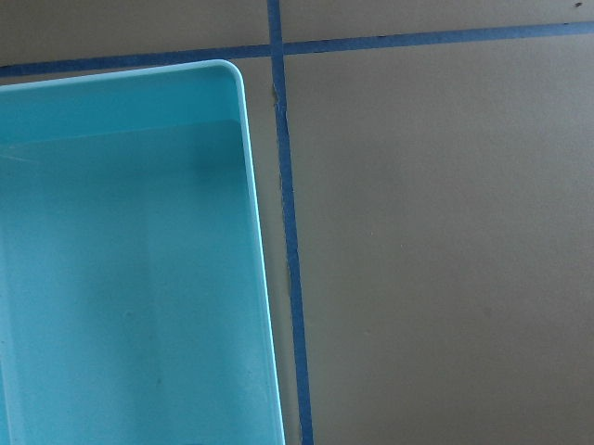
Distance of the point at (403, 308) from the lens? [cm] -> 36.4 cm
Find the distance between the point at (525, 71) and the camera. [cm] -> 36.5 cm
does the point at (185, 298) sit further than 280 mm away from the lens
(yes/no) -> yes
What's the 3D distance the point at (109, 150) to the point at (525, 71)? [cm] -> 35.7 cm
